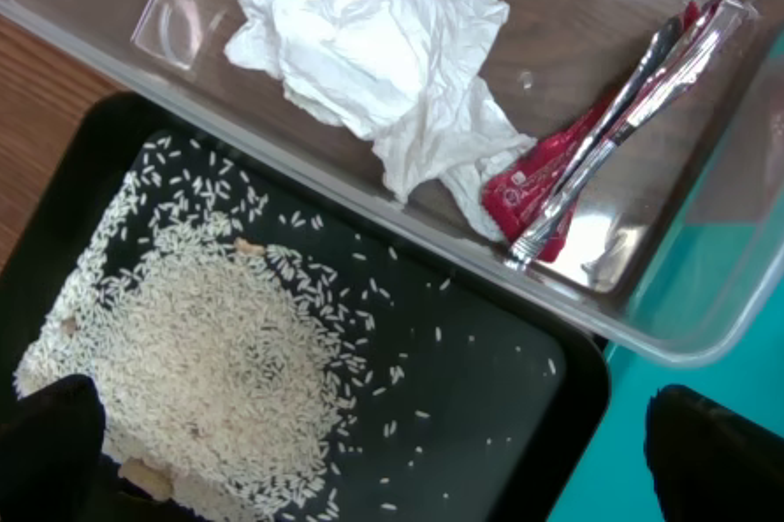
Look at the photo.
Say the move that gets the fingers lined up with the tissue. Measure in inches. Right by 0.0in, up by 1.4in.
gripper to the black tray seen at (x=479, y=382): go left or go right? Right.
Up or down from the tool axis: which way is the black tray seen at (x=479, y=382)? Down.
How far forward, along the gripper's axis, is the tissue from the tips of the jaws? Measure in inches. 8.3in.
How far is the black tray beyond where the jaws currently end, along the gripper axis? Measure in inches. 5.6in.
